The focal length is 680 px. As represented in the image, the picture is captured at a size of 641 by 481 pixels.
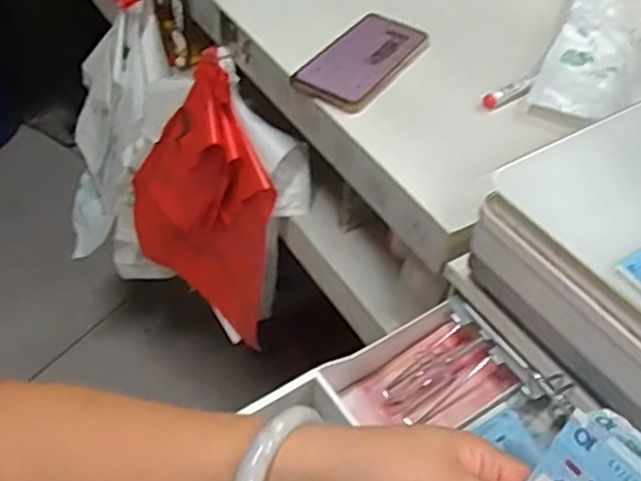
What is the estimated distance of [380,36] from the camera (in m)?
0.701

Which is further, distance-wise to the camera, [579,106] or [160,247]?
[160,247]

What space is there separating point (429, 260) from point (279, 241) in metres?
0.292

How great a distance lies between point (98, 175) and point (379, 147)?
25.59 inches

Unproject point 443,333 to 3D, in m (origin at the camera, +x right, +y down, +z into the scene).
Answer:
(0.099, 0.075, 0.548)

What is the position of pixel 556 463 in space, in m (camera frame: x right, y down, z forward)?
(0.104, 0.099, 0.300)

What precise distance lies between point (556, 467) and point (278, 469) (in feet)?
0.404

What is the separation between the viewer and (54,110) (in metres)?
1.860

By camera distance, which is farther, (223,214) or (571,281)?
(223,214)

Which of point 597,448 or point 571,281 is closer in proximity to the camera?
point 597,448

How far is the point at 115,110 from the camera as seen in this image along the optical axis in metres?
1.006

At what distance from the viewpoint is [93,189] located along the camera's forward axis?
1122 millimetres

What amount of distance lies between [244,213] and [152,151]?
0.185 meters

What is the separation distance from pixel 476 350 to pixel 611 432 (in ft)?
0.807

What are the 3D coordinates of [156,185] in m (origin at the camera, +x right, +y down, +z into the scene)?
(-0.225, -0.076, 0.931)

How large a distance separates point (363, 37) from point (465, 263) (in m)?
0.292

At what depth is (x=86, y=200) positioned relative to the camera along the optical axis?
44.70 inches

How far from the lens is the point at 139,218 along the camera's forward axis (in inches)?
38.59

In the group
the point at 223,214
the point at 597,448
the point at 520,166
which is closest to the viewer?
the point at 597,448

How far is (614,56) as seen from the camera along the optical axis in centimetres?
68.9

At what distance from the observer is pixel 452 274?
543mm

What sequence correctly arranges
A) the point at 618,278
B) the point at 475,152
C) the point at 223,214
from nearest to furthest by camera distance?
the point at 618,278, the point at 475,152, the point at 223,214

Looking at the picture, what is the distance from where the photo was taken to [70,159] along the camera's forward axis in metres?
1.783
